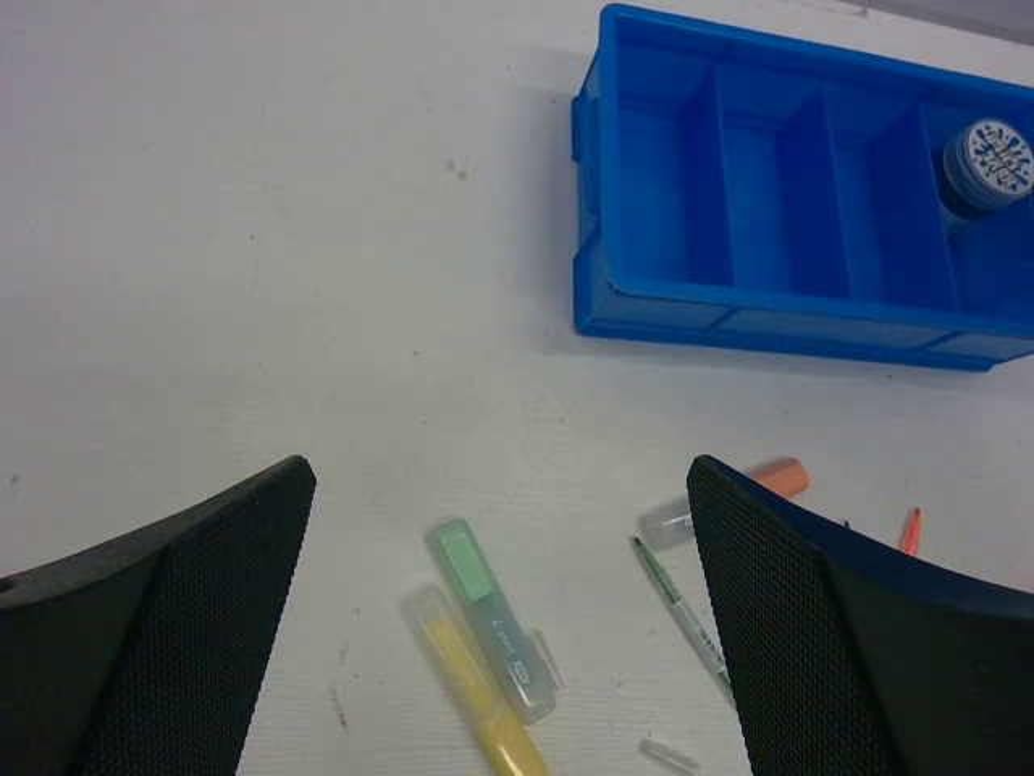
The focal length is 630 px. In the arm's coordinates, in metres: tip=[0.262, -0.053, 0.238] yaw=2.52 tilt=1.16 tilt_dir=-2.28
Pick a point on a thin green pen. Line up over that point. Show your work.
Thin green pen: pixel (684, 615)
Where the gripper would land: (429, 554)
Gap right in the image ≈ 0.155 m
Gap up in the image ≈ -0.035 m
Image right, in the arm's axes = (cos(yaw), sin(yaw)) = (cos(2.52), sin(2.52)) = (-0.813, 0.582)
Image up, in the arm's axes = (-sin(yaw), cos(yaw)) = (-0.582, -0.813)
Move = gap right × image right + gap up × image up = 0.155 × (-0.813, 0.582) + (-0.035) × (-0.582, -0.813) = (-0.106, 0.119) m
Goal = tip + move = (0.262, -0.053) + (-0.106, 0.119) = (0.156, 0.066) m
Distance to move = √((-0.106)² + 0.119²) = 0.159 m
Lined up before the move (within 0.02 m)? 0.159 ≥ 0.02, so no
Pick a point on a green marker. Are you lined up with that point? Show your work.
Green marker: pixel (522, 671)
Where the gripper would land: (429, 554)
Gap right in the image ≈ 0.055 m
Gap up in the image ≈ -0.064 m
Image right, in the arm's axes = (cos(yaw), sin(yaw)) = (cos(2.52), sin(2.52)) = (-0.813, 0.582)
Image up, in the arm's axes = (-sin(yaw), cos(yaw)) = (-0.582, -0.813)
Move = gap right × image right + gap up × image up = 0.055 × (-0.813, 0.582) + (-0.064) × (-0.582, -0.813) = (-0.007, 0.084) m
Goal = tip + move = (0.262, -0.053) + (-0.007, 0.084) = (0.255, 0.031) m
Distance to move = √((-0.007)² + 0.084²) = 0.084 m
Lined up (within 0.02 m)? 0.084 ≥ 0.02, so no
